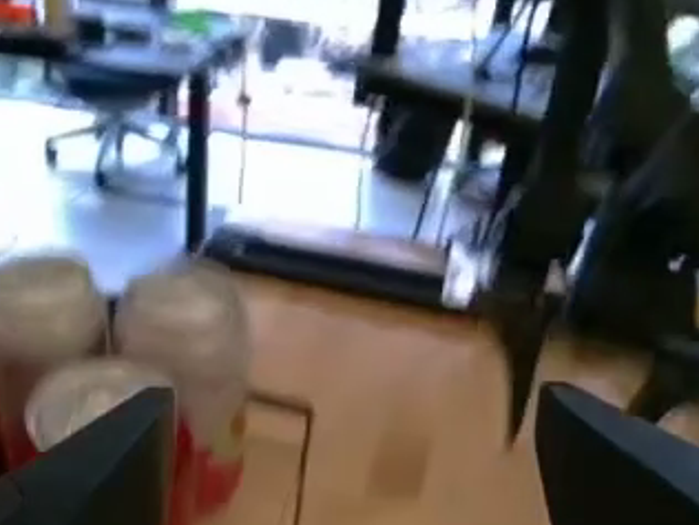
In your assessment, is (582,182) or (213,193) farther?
(213,193)

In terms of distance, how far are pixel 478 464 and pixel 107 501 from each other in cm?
60.8

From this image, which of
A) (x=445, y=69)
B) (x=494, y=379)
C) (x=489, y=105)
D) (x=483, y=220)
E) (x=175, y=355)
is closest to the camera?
(x=175, y=355)

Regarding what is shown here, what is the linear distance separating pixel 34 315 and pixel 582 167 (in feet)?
1.983

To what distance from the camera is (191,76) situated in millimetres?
2190

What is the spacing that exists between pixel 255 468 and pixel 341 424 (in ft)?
0.331

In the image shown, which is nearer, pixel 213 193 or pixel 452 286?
pixel 452 286

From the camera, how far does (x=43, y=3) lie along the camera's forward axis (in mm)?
2274

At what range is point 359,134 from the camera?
3.747 m

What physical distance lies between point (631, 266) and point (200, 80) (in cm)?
204.2

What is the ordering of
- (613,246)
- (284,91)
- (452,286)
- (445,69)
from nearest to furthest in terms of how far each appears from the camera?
(613,246), (452,286), (445,69), (284,91)

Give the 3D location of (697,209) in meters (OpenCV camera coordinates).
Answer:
(0.209, -0.031, 0.457)

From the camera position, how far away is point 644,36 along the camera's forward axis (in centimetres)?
60.8

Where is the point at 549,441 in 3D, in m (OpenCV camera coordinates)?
(0.027, 0.025, 0.100)

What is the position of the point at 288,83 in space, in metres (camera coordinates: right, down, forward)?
(-0.321, -0.916, 3.698)

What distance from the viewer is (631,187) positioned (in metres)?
0.520

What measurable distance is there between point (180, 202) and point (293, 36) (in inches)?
42.69

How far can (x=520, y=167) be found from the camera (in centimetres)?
113.5

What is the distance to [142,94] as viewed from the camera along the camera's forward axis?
3.222m

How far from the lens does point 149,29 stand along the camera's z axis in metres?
2.396

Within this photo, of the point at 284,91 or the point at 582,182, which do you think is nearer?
the point at 582,182

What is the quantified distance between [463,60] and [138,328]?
1.134 m

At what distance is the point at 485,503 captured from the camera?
0.605 meters
